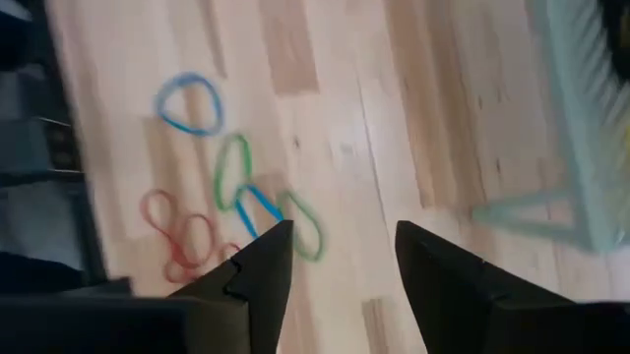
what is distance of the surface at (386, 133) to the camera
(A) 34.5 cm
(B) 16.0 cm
A
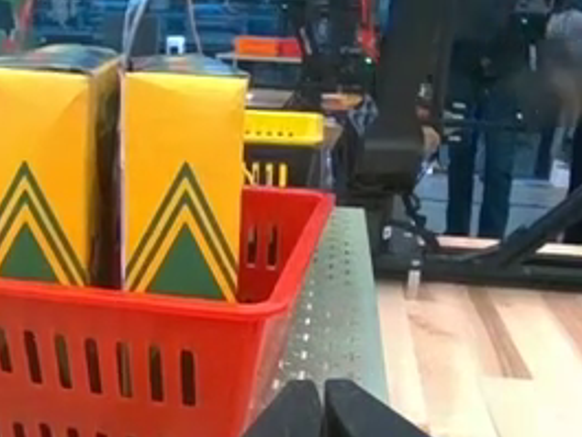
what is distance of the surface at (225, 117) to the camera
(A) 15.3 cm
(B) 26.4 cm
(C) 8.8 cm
A
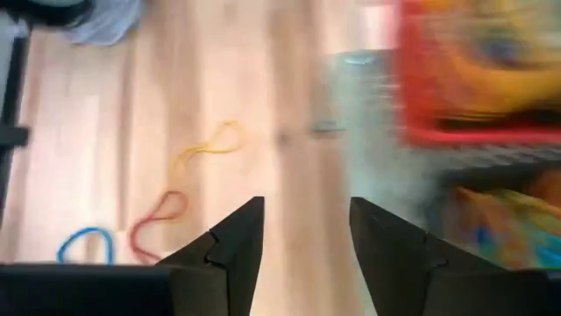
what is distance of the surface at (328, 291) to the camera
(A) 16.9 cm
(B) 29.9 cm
B
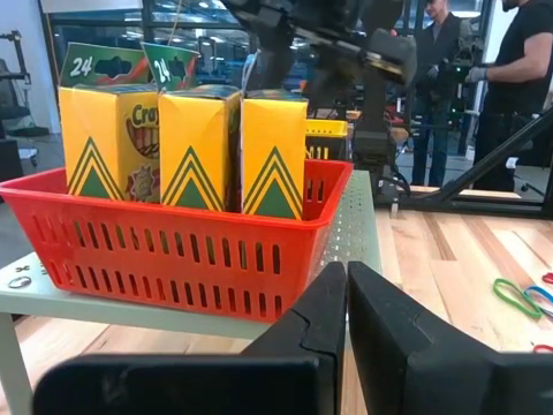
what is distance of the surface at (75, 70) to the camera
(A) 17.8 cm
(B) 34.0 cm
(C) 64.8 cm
A
